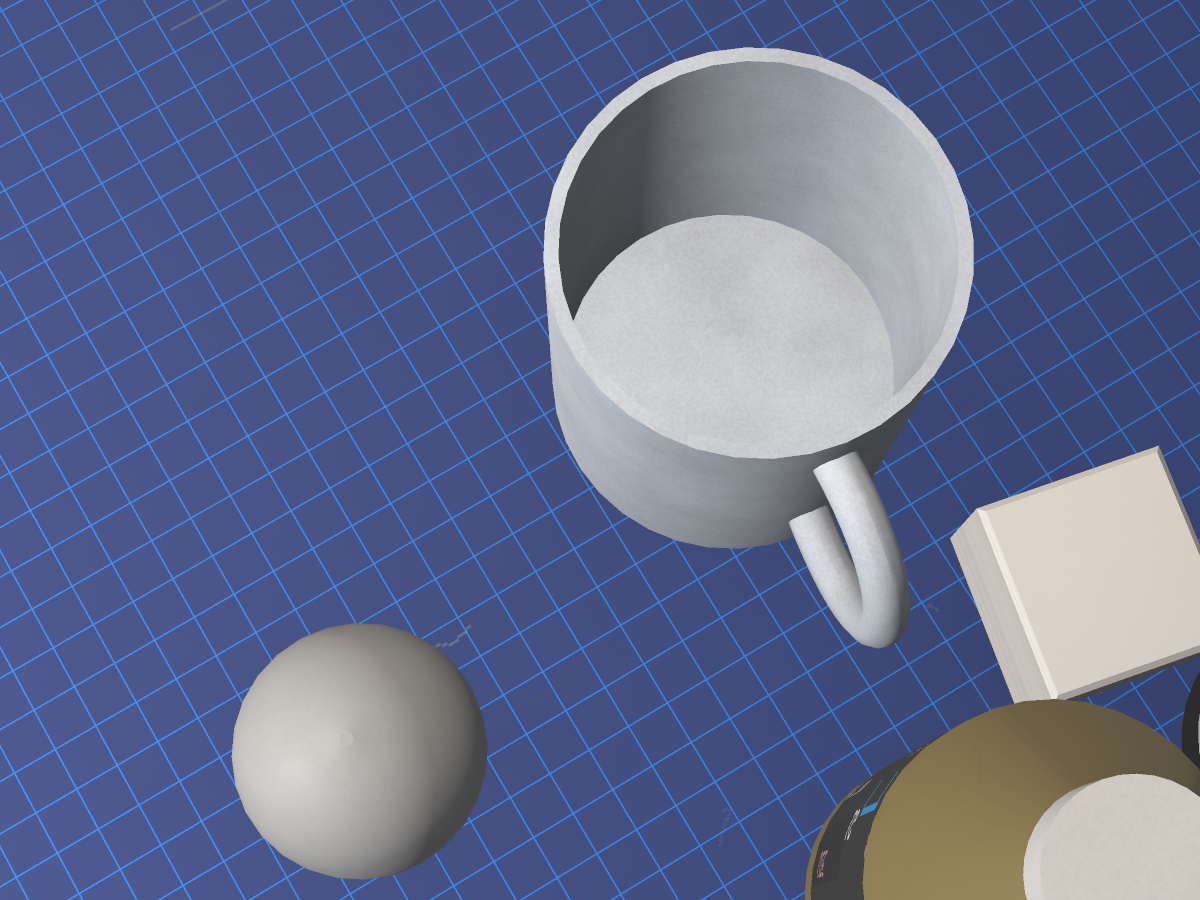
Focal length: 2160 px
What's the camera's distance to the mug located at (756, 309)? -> ~53 centimetres
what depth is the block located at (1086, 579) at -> ~48 centimetres
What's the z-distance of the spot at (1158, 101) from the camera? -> ~55 centimetres
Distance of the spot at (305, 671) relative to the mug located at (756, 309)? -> ~15 centimetres
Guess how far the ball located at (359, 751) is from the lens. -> ~46 centimetres
